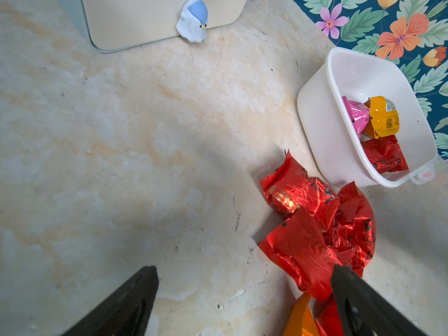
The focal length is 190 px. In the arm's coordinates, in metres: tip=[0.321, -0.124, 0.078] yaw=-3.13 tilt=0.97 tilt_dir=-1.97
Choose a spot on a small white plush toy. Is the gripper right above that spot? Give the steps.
Small white plush toy: at (191, 26)
Where the gripper would land: (207, 266)
Offset right in the image ≈ -0.043 m
Offset up in the image ≈ 0.189 m
Image right, in the arm's axes = (cos(yaw), sin(yaw)) = (cos(-3.13), sin(-3.13)) = (-1.000, -0.012)
Image up, in the arm's axes = (-sin(yaw), cos(yaw)) = (0.012, -1.000)
Move = offset right * image right + offset up * image up = -0.043 * (-1.000, -0.012) + 0.189 * (0.012, -1.000) = (0.045, -0.188) m
Goal = tip + move = (0.321, -0.124) + (0.045, -0.188) = (0.366, -0.312) m
Distance to move = sqrt(0.045^2 + (-0.188)^2) = 0.193 m
Lined up (within 0.02 m)? 0.193 >= 0.02, so no
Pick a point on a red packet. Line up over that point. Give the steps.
Red packet: at (291, 190)
Where the gripper would land: (207, 266)
Offset right in the image ≈ 0.065 m
Offset up in the image ≈ 0.058 m
Image right, in the arm's axes = (cos(yaw), sin(yaw)) = (cos(-3.13), sin(-3.13)) = (-1.000, -0.012)
Image up, in the arm's axes = (-sin(yaw), cos(yaw)) = (0.012, -1.000)
Move = offset right * image right + offset up * image up = 0.065 * (-1.000, -0.012) + 0.058 * (0.012, -1.000) = (-0.064, -0.059) m
Goal = tip + move = (0.321, -0.124) + (-0.064, -0.059) = (0.257, -0.183) m
Distance to move = sqrt((-0.064)^2 + (-0.059)^2) = 0.087 m
Already lined up (within 0.02 m)? 0.087 >= 0.02, so no
